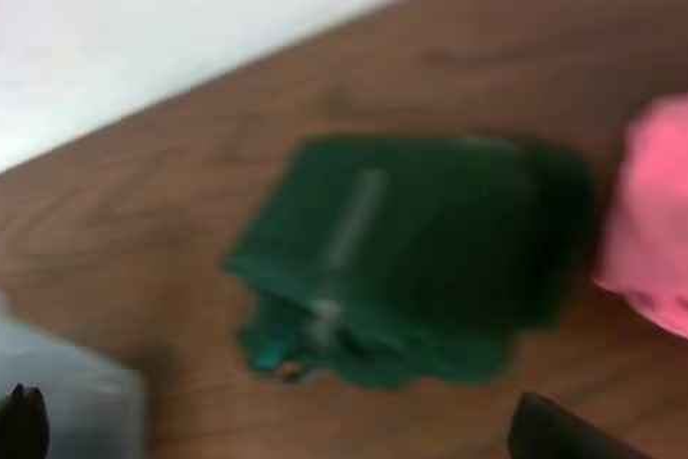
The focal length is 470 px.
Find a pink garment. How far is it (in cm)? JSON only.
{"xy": [680, 237], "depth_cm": 19.2}
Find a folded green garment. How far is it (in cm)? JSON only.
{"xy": [413, 260], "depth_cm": 22.3}
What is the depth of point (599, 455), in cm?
7.0
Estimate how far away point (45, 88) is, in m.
0.42
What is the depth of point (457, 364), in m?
0.23
